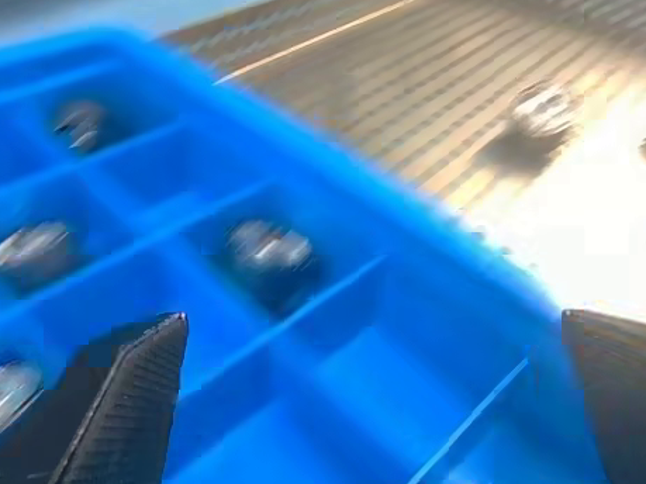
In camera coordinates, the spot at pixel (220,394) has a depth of 16.3 centimeters.
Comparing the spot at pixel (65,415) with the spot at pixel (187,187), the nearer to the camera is the spot at pixel (65,415).
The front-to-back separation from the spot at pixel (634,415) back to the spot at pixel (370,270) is 11.2 centimeters.
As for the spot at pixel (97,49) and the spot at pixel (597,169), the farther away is the spot at pixel (597,169).
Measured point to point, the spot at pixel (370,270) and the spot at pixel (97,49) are 17.4 centimeters apart.
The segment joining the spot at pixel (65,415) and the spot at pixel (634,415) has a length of 7.8 centimeters.
